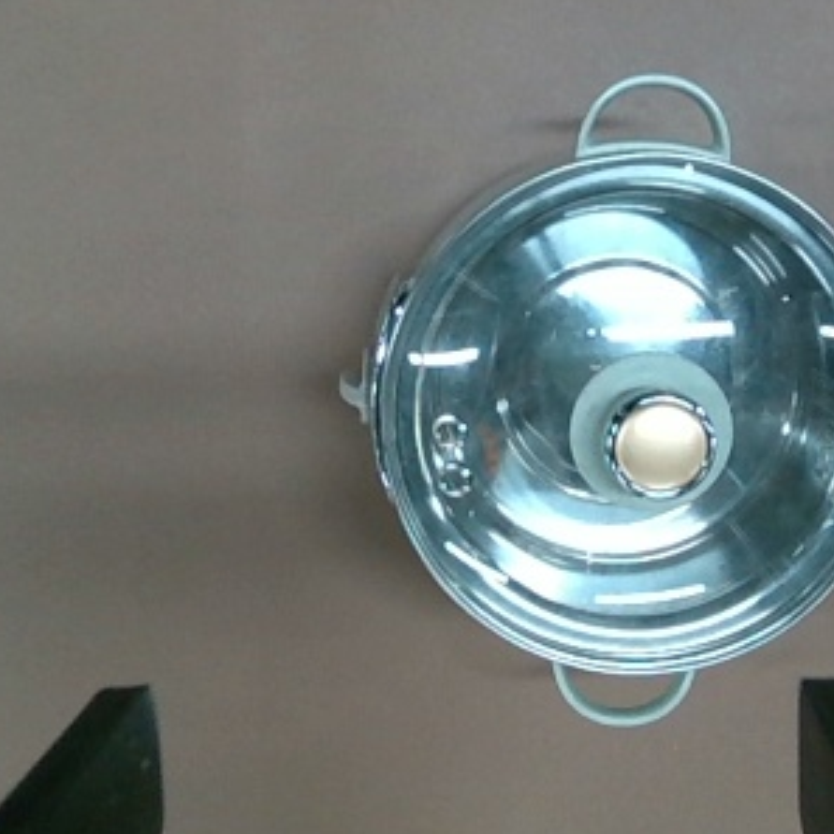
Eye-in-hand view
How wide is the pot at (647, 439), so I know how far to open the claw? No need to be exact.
The pot at (647, 439): about 24 centimetres.
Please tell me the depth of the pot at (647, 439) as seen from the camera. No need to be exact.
45 centimetres from the camera.
